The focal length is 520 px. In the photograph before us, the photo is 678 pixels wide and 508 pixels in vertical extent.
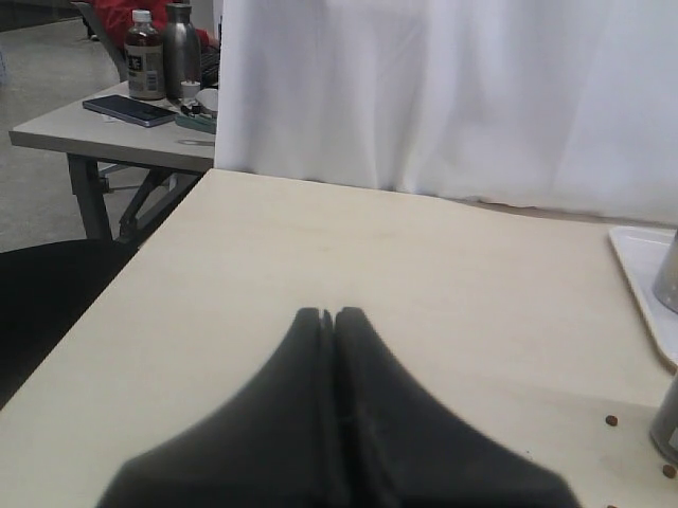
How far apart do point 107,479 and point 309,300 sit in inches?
8.41

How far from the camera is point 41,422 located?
33.4cm

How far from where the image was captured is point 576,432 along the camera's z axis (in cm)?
36.4

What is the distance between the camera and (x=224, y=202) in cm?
62.4

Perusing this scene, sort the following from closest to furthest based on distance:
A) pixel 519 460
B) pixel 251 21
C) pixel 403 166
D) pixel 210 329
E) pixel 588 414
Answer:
pixel 519 460, pixel 588 414, pixel 210 329, pixel 251 21, pixel 403 166

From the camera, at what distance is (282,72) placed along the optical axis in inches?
25.16

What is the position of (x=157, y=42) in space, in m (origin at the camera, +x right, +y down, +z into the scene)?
(-0.340, -0.355, 0.997)

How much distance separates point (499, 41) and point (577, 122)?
0.432 feet

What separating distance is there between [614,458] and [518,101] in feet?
1.31

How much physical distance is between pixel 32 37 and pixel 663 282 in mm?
5031

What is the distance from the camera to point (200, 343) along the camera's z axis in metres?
0.41

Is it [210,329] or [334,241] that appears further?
[334,241]

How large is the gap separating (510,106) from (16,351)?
21.50 inches

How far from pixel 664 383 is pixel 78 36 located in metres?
5.10

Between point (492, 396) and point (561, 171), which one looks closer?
point (492, 396)

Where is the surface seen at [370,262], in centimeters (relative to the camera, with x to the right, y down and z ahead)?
(3.4, 3.4, 53.3)

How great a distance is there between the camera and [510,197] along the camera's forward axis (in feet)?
2.17

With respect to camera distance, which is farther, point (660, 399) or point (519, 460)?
point (660, 399)

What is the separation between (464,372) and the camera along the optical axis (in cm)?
40.6

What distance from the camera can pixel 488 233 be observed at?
0.61 meters

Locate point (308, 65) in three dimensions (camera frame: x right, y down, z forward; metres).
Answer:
(-0.034, -0.198, 0.629)

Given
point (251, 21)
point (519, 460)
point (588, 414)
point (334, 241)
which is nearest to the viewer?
point (519, 460)

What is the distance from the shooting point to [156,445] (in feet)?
1.07
